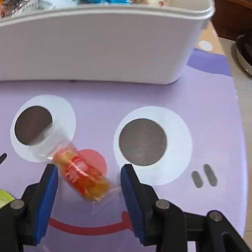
| the spot at pixel (x=218, y=51) depth estimate (centimeters) | 19.1 |
| the orange packet located at (x=83, y=176) camera distance (centimeters) | 12.5 |
| viewer distance to the spot at pixel (x=190, y=31) (centimeters) | 10.1 |
| direct distance the orange packet located at (x=83, y=176)–the spot at pixel (x=85, y=51) (centimeters) | 9.1 |
| the spot at pixel (x=169, y=67) distance from lens (centimeters) | 14.1 |
| depth at the spot at pixel (x=85, y=51) (centimeters) | 12.7 |
